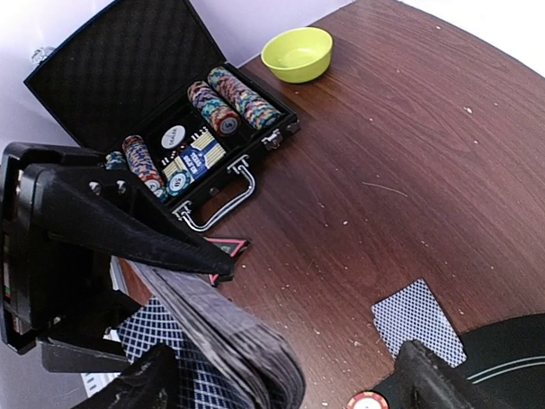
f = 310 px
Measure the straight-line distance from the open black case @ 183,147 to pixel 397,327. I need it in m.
They're about 0.380 m apart.

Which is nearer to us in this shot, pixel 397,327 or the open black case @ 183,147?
Pixel 397,327, I think.

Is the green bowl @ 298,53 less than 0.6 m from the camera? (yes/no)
yes

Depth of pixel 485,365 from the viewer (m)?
That's 0.214 m.

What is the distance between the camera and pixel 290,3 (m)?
Close to 0.542 m.

